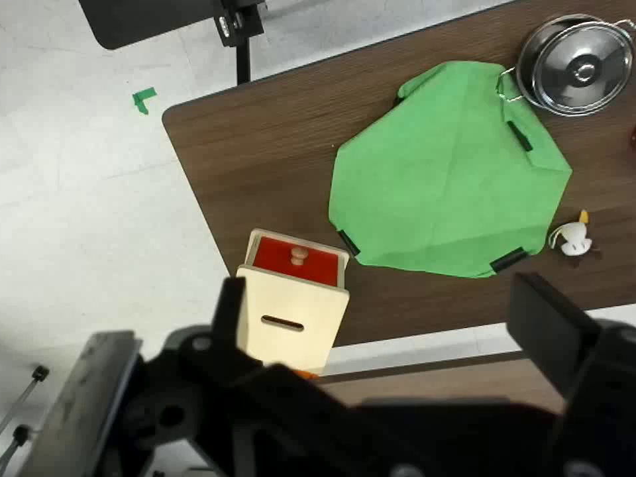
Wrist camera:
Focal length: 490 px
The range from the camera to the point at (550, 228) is 66.6 centimetres.
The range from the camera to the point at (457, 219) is 66.3 centimetres.
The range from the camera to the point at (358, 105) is 61.6 centimetres.
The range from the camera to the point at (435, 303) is 75.4 centimetres.
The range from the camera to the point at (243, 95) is 62.7 centimetres.
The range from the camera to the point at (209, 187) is 70.0 centimetres.
